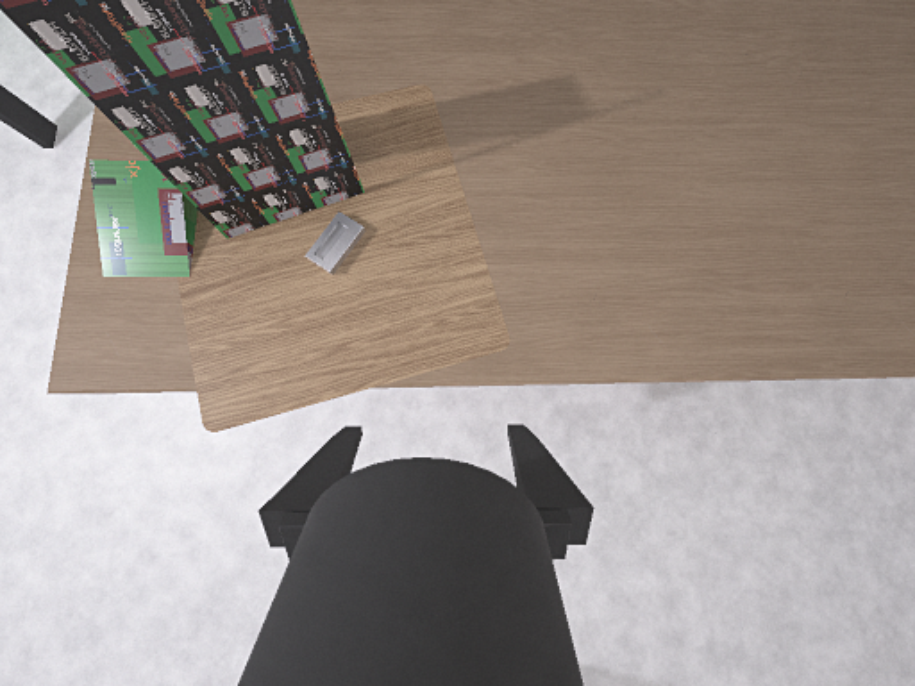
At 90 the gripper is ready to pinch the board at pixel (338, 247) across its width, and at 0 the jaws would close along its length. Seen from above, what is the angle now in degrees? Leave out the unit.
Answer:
57
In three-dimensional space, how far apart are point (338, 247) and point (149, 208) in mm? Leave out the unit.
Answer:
206
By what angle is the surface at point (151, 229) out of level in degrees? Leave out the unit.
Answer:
18
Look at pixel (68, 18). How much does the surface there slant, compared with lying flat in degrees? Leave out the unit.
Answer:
76
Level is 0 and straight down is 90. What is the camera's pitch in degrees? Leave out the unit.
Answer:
80
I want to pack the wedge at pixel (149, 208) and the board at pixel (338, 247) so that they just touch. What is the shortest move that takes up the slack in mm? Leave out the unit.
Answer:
129
